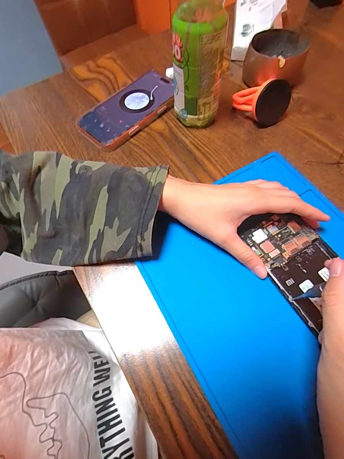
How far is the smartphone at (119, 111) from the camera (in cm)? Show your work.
Edges: (89, 139), (171, 80)
Real size across the line of sight ≈ 15.6 cm
Size in pixels = √((171 - 89)² + (139 - 80)²) = 101 px
Focal length ≈ 230 px
Depth = focal length · real size / size in pixels = 230 · 15.6 / 101 = 35.5 cm
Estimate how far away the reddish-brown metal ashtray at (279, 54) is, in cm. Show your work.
Edges: (244, 58), (306, 57)
Real size across the line of sight ≈ 9.7 cm
Size in pixels = √((306 - 244)² + (58 - 57)²) = 62 px
Depth = focal length · real size / size in pixels = 230 · 9.7 / 62 = 36.0 cm
